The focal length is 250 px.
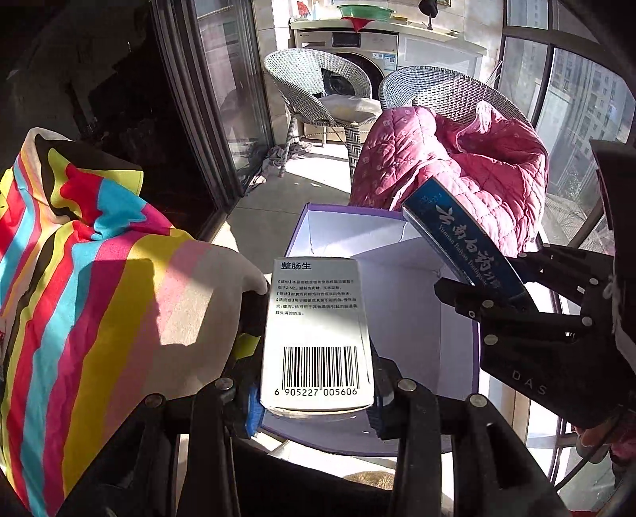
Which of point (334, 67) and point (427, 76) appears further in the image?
point (334, 67)

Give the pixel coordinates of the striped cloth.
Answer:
(92, 286)

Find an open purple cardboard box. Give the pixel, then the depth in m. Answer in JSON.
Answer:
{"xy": [421, 338], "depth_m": 0.309}

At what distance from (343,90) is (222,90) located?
691 mm

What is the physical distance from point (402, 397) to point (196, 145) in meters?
1.13

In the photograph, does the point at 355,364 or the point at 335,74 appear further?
the point at 335,74

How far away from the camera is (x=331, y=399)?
7.6 cm

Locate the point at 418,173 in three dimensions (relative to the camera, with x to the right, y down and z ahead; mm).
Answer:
(256, -246, 532)

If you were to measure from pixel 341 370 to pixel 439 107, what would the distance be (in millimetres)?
904

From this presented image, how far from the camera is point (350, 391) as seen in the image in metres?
0.08

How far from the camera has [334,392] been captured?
0.08m

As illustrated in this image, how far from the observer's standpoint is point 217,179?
3.468ft

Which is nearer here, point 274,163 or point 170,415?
point 170,415

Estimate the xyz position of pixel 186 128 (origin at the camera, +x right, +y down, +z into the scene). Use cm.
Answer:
(-53.0, -60.1, 78.5)

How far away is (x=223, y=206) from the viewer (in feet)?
3.84

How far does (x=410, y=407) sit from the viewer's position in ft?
0.21

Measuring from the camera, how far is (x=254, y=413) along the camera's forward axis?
0.239 ft

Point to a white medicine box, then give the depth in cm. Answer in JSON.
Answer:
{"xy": [318, 334], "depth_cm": 9.1}

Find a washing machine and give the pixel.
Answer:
(357, 52)

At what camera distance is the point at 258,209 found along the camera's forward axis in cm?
118.0

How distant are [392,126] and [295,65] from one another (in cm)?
78.4
